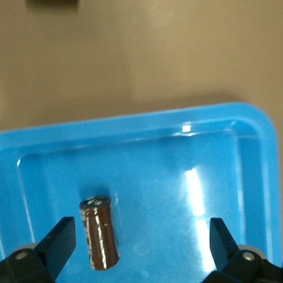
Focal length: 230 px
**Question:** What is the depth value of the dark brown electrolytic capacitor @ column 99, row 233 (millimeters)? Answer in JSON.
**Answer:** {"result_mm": 205}

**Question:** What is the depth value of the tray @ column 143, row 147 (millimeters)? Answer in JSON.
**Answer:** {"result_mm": 222}

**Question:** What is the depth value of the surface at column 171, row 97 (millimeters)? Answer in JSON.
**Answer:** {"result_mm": 217}

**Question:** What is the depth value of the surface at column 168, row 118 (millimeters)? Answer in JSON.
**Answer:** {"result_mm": 186}

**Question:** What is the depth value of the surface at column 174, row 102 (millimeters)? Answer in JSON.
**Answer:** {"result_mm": 217}

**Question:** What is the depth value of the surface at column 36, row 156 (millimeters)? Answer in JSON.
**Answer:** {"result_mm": 225}

